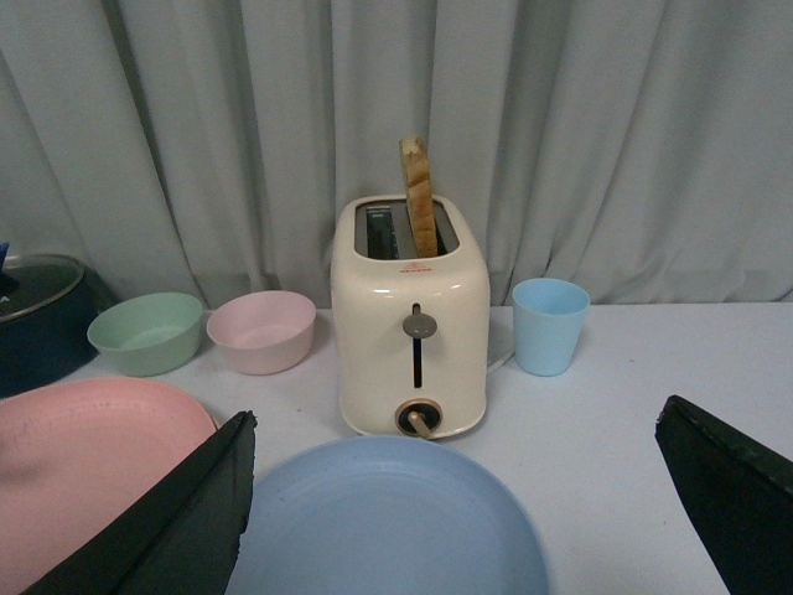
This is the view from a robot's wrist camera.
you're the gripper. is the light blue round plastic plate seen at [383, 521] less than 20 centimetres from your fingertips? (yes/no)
no
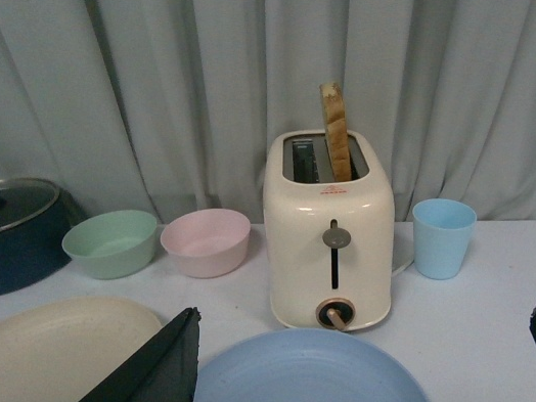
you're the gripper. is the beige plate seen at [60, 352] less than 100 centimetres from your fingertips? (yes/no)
yes
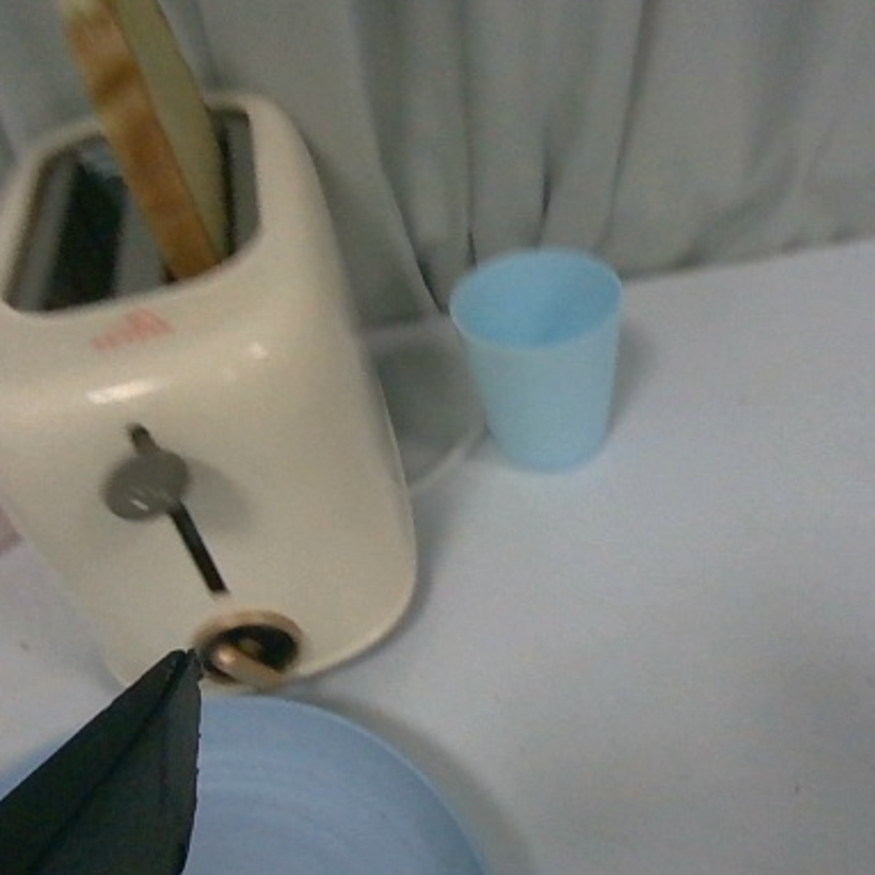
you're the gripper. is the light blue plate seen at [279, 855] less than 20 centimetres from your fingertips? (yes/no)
no
